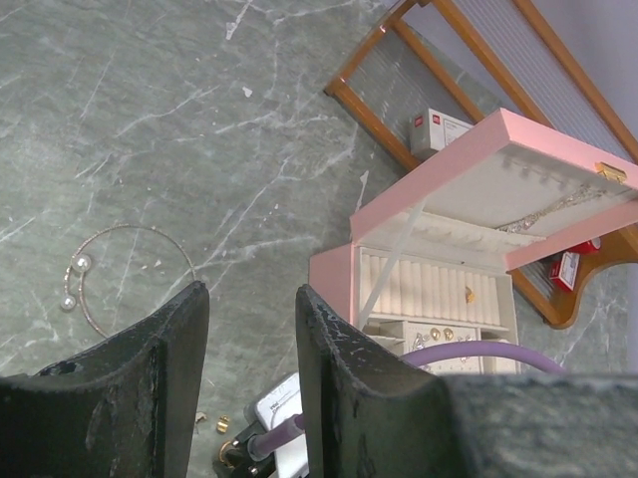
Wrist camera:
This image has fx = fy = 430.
The axial distance from the jaws to the gold clip at x=612, y=173 is 6.5 inches.
The side offset from the fingertips to the gold clip at x=612, y=173 works out to 10.4 inches right.
